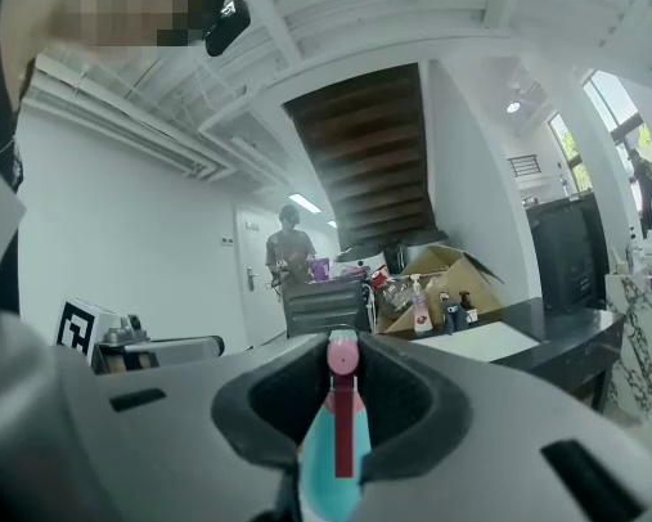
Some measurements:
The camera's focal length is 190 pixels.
Prompt: How far away from the viewer does pixel (452, 207) sit? I need it in metres. Answer in a sentence.
Response: The camera is 1.76 m from pixel (452, 207).

Prompt: From this vantage point, how far off is pixel (382, 111)? I need it in metres. Answer in a sentence.
Response: I'd say 1.47 m.

Prompt: Give me the range from the camera to pixel (211, 320). I need it in metres. Tell me briefly.
Response: Roughly 1.96 m.

Prompt: Checking: how far is pixel (356, 102) from my camera right now? I need it in metres. Tell me briefly.
Response: Looks like 1.44 m.

